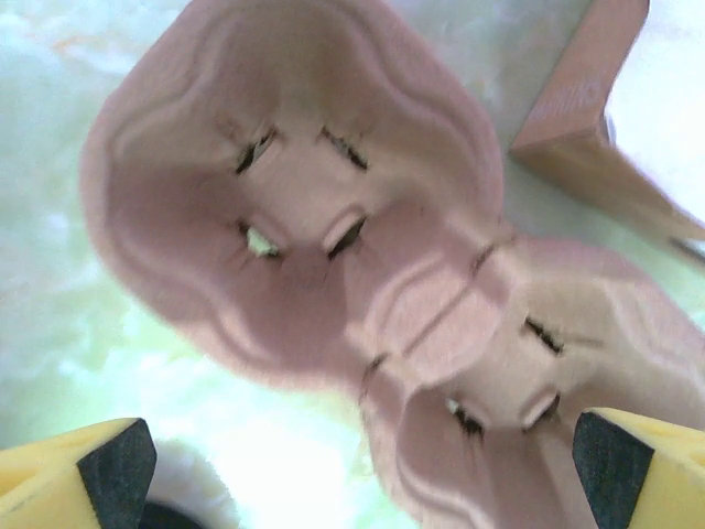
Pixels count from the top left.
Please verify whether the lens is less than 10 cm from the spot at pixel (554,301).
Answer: no
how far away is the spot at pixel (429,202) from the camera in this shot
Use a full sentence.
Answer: From the viewpoint of this photo, the spot at pixel (429,202) is 14.4 cm away.
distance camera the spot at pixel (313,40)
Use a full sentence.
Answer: In camera coordinates, the spot at pixel (313,40) has a depth of 12.5 cm.
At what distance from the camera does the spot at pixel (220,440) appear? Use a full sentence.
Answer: Relative to the camera, the spot at pixel (220,440) sits at a depth of 19.6 cm.
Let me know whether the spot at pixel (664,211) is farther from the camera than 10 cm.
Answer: yes
